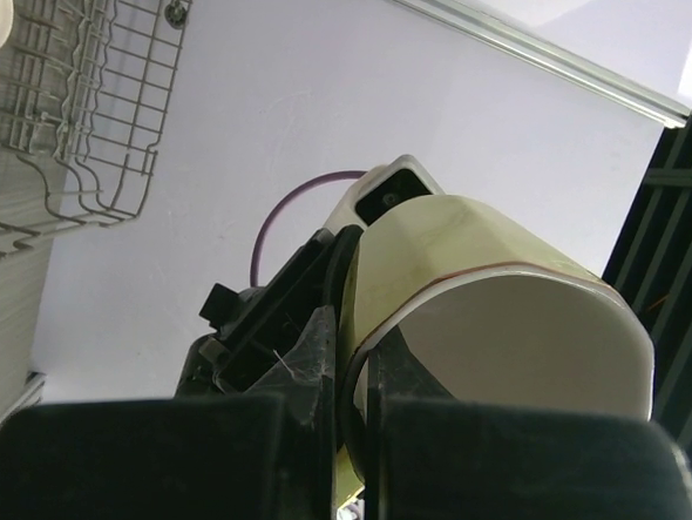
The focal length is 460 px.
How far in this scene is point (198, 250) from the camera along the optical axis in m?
0.73

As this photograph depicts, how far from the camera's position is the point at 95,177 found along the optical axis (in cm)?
62.4

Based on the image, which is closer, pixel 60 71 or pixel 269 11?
pixel 60 71

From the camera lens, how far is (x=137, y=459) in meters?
0.03

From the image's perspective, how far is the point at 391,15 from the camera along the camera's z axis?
696mm

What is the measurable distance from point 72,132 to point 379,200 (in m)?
0.49

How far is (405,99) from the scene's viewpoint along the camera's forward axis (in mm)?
730

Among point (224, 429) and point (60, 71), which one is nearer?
point (224, 429)

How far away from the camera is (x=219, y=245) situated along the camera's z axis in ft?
2.41

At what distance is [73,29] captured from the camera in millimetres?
516

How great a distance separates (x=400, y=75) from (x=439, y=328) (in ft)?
2.10

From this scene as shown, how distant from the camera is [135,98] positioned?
2.133 ft

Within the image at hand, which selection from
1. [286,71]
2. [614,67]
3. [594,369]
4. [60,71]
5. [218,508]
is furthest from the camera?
[614,67]

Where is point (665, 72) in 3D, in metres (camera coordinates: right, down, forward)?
(0.506, -0.297, 0.710)

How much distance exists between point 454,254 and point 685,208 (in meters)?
2.32

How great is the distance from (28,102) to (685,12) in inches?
30.34

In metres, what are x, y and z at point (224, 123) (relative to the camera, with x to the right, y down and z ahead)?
(-0.181, -0.203, 0.691)

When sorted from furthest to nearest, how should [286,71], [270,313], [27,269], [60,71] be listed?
[286,71] > [27,269] > [60,71] > [270,313]

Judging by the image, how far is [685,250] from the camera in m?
1.96

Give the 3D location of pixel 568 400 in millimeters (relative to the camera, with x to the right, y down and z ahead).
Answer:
(72, 46, 145)

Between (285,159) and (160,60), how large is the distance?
0.22m

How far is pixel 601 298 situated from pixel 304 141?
641 millimetres

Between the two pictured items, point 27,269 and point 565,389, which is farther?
point 27,269
